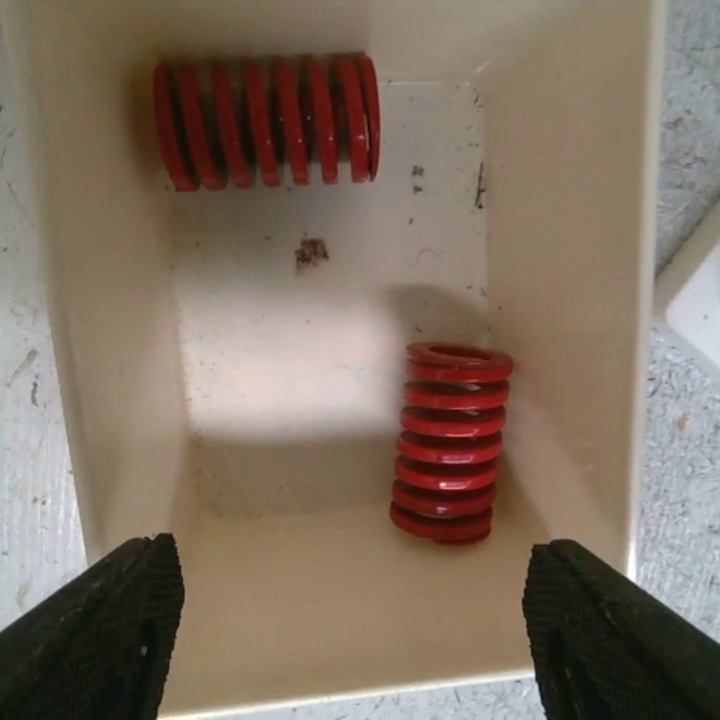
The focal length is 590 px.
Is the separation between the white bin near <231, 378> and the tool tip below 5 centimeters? No.
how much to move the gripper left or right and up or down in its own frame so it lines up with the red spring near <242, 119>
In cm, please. It's 2.8 centimeters left and 6.5 centimeters up in the gripper's frame.
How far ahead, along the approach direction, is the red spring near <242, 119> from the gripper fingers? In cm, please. The red spring near <242, 119>: 7.7 centimeters.
